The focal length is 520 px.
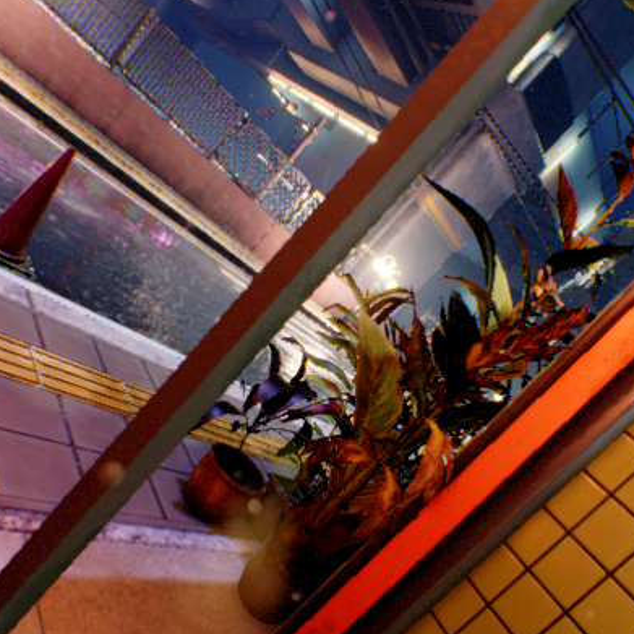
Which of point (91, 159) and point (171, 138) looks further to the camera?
point (171, 138)

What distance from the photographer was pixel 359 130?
970 inches

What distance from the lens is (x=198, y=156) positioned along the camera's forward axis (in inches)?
460

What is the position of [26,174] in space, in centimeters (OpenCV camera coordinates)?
(-295, -141, 560)

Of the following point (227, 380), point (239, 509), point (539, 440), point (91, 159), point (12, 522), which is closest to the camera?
point (227, 380)

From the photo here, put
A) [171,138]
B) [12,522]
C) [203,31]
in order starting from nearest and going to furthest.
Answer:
[12,522] < [171,138] < [203,31]

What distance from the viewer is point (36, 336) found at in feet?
8.54

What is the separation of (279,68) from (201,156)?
19732 millimetres

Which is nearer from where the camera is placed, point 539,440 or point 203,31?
point 539,440

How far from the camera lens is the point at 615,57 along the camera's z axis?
62.2ft

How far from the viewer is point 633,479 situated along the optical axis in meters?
1.45

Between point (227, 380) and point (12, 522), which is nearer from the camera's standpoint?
point (227, 380)

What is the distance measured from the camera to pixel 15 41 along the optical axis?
9199 mm

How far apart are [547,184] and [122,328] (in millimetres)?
21815

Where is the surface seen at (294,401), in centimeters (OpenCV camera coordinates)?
(-11, 42, 249)

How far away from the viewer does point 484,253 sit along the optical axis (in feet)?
6.86

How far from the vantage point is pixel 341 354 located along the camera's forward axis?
41.1 ft

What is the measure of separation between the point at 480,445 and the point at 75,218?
518 centimetres

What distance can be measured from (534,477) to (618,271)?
31.2 meters

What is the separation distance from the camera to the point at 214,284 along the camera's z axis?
8103 mm

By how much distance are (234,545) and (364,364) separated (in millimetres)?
1050

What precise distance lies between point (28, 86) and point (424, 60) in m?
15.2

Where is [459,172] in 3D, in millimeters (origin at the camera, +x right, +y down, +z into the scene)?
(4863, -4751, 18190)
